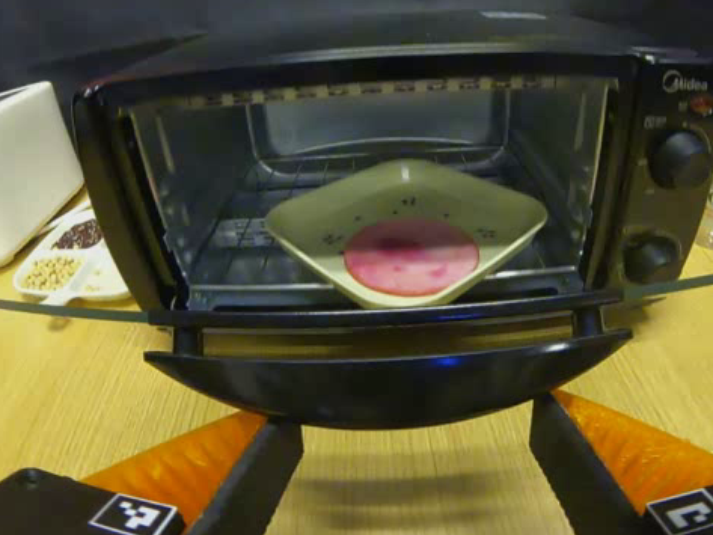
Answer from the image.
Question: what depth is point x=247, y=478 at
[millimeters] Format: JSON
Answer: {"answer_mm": 111}

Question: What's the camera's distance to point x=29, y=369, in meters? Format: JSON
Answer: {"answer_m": 0.299}

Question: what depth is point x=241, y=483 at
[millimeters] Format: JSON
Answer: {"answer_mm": 107}

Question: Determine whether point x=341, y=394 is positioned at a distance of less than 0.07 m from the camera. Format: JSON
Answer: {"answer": false}

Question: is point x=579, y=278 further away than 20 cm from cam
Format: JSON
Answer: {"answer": true}

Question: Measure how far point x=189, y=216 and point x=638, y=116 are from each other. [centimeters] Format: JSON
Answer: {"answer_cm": 27.4}

